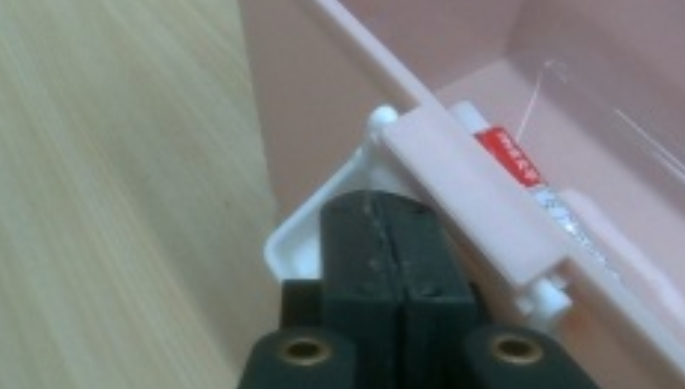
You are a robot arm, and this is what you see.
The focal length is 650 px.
- farther of the spot at (x=579, y=179) and the white latch @ (x=300, y=247): The spot at (x=579, y=179)
- depth to the spot at (x=309, y=342): 70mm
- distance from camera to the spot at (x=514, y=90): 273mm
